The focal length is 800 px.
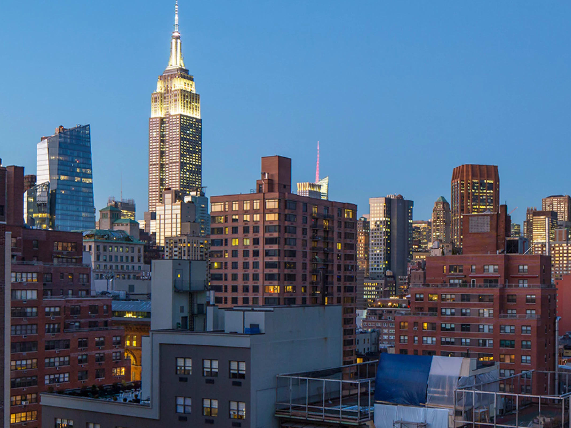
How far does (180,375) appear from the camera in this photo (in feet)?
157

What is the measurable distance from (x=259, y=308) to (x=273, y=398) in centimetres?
539

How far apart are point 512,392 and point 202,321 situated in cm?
2202

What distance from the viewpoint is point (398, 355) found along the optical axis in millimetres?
43633

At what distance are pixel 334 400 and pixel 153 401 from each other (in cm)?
1069

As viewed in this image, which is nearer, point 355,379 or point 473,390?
point 473,390

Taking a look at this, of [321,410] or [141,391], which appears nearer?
[321,410]

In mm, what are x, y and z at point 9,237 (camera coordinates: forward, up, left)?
(46354, -1337, 14910)

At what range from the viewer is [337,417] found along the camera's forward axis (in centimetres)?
4222

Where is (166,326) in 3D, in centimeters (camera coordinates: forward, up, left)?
(5534, -763, 788)

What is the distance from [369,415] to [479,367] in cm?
802

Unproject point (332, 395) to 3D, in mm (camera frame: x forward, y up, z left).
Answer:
(47394, -10837, -2814)

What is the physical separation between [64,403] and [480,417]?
27.2 m

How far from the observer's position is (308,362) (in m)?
48.2

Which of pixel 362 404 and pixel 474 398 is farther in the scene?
pixel 362 404

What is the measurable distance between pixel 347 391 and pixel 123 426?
13.7 metres

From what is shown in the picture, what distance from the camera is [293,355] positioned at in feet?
154

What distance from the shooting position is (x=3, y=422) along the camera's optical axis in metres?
43.6

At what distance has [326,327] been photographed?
4951 centimetres

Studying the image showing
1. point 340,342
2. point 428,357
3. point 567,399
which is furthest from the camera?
point 340,342

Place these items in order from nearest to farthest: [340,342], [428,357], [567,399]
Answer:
[567,399] < [428,357] < [340,342]

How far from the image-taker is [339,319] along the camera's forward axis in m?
50.0

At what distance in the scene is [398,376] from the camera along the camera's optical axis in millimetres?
42913
